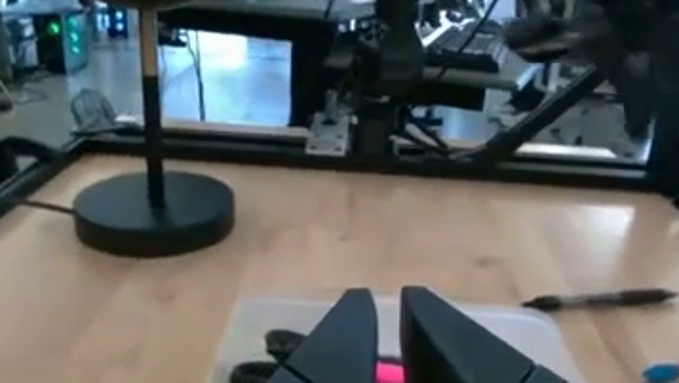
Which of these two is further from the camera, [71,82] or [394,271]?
[71,82]

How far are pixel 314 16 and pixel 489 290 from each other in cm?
77.2

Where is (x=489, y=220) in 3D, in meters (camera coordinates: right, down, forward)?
(0.158, 0.031, 0.656)

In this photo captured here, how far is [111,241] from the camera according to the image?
0.536 meters

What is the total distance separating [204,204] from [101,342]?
195 millimetres

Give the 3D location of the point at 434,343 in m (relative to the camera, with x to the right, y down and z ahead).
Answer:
(0.013, 0.021, 0.083)

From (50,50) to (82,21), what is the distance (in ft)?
1.028

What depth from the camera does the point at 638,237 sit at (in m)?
0.638

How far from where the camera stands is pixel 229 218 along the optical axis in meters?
0.586

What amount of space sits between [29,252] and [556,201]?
554 mm

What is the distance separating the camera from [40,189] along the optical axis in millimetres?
655

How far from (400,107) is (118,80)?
353.0 centimetres

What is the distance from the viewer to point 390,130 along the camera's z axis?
776 mm

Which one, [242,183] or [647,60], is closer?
[647,60]

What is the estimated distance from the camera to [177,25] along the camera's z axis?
1244mm

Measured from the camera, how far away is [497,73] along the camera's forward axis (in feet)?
3.516

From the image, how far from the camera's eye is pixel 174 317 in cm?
45.6

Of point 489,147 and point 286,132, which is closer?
point 489,147

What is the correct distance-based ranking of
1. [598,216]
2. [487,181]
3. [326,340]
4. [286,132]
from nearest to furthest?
1. [326,340]
2. [598,216]
3. [487,181]
4. [286,132]

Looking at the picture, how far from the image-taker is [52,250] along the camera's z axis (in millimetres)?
536

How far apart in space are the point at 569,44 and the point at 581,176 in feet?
1.202

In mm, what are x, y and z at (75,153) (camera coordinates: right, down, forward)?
(-322, -46, 739)

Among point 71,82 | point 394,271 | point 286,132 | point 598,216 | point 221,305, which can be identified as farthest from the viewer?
point 71,82
